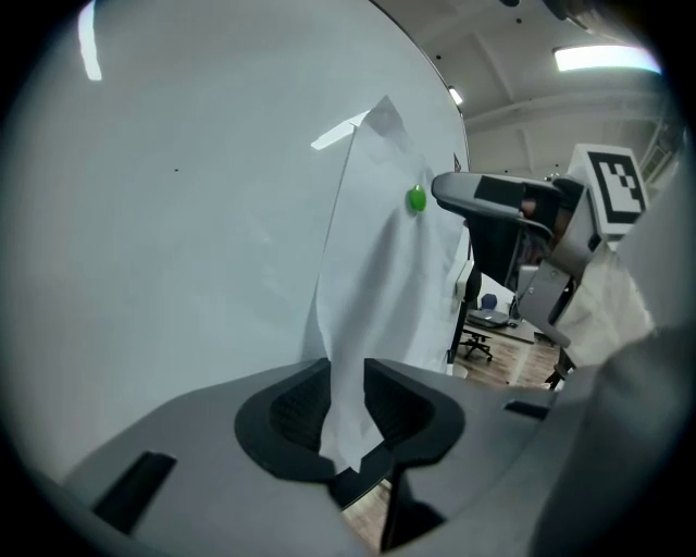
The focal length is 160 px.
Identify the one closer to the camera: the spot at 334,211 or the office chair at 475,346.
the spot at 334,211

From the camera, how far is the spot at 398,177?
14.4 cm

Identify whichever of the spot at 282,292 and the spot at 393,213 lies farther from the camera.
the spot at 393,213

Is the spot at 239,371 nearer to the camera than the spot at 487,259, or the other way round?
the spot at 239,371

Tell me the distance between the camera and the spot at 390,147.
13.1 cm

